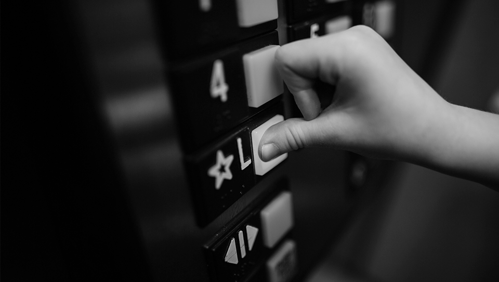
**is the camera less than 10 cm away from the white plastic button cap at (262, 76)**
nope

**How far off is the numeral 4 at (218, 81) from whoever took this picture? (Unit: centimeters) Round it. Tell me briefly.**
It's about 20 cm away.

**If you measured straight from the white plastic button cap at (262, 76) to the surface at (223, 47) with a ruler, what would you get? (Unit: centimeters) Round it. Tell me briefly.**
About 2 cm.

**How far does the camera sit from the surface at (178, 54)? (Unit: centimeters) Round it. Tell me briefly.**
The depth is 18 cm.

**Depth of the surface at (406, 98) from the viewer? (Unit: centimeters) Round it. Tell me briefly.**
The camera is 21 cm from the surface at (406, 98).

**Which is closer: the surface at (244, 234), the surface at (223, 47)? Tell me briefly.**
The surface at (223, 47) is nearer the lens.

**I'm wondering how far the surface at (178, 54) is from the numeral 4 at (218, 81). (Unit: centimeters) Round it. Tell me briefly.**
My estimate is 2 cm.

